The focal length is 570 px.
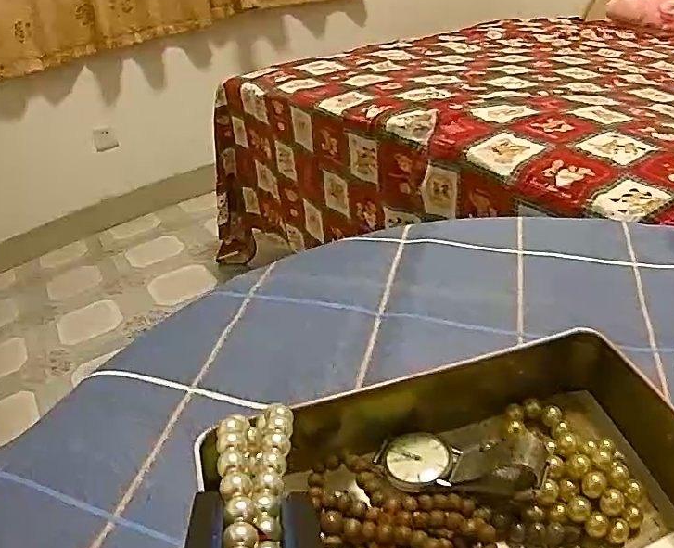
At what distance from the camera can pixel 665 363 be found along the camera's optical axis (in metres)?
0.307

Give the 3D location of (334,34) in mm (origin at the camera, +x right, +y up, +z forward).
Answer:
(18, 1056, 2366)

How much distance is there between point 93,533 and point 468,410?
0.191 meters

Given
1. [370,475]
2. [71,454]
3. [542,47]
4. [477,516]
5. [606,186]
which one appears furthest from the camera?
[542,47]

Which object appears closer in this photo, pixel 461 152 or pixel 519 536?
pixel 519 536

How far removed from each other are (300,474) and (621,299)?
25.3cm

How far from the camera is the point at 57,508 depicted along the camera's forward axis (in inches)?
9.38

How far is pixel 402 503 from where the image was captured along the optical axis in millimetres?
214

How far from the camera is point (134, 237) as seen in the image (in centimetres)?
203.3

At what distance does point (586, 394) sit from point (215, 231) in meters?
1.819

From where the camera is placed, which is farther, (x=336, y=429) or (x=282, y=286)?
(x=282, y=286)

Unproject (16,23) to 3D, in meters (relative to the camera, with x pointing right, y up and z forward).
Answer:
(-1.052, 0.921, 1.621)

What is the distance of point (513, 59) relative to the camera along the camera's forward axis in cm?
118.5

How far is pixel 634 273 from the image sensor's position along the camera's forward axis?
1.256 feet

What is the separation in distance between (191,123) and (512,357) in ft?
7.067

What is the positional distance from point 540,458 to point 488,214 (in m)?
0.498

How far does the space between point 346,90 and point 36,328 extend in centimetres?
119.1

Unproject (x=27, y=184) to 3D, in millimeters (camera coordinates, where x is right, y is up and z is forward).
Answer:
(-1153, 375, 1929)

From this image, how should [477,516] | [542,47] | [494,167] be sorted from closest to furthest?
[477,516] < [494,167] < [542,47]

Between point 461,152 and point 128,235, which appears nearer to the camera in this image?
point 461,152

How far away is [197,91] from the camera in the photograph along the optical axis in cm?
216.2

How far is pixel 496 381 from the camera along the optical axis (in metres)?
0.267

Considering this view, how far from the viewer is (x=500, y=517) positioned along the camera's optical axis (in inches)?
8.72
